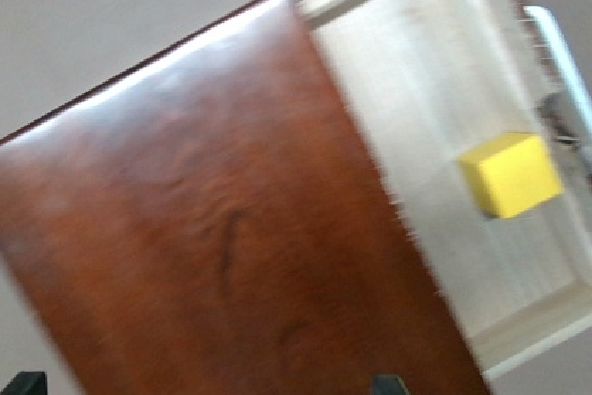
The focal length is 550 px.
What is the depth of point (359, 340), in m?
0.378
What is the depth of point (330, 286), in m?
0.373
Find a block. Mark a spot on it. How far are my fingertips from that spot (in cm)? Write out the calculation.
Where the fingertips would meet: at (210, 387), depth ≈ 16.4 cm
Block: at (510, 173), depth ≈ 40.7 cm
Forward = object depth - fingertip depth = 40.7 - 16.4 = 24.3 cm
Right of the fingertips ≈ 20.8 cm
Down from the fingertips ≈ -6.7 cm
Straight-line distance = √(forward² + right² + down²) = √(24.3² + 20.8² + (-6.7)²) = 32.7 cm
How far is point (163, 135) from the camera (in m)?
0.359
